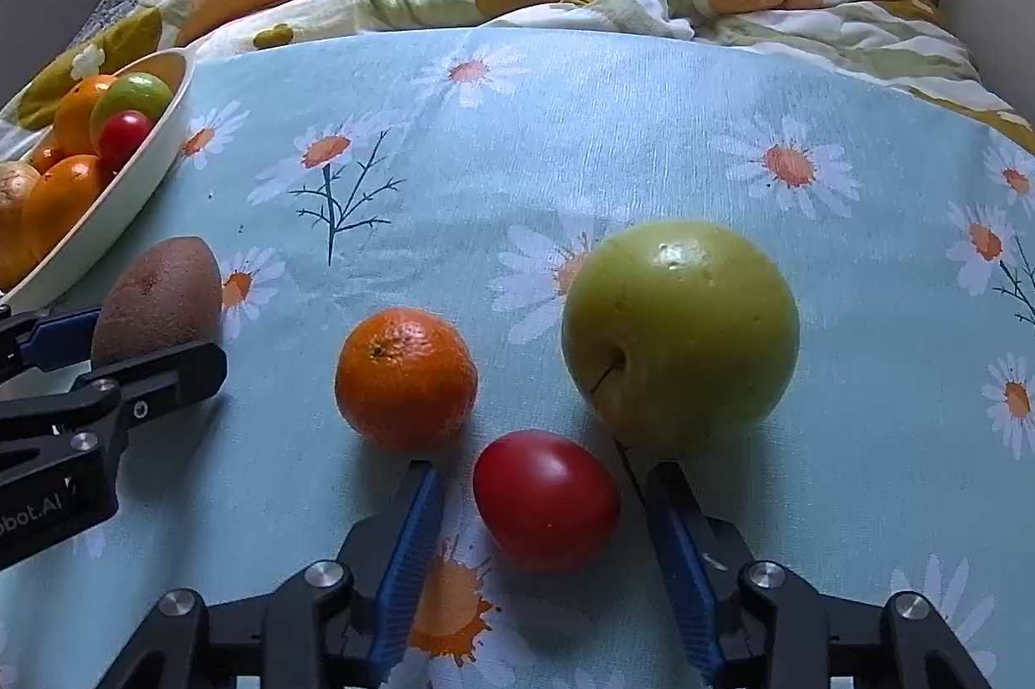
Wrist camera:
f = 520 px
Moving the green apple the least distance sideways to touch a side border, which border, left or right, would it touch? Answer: right
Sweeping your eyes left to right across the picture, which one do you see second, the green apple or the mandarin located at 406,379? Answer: the green apple
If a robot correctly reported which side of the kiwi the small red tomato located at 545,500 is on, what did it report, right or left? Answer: right
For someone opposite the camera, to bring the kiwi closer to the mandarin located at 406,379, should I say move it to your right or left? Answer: left
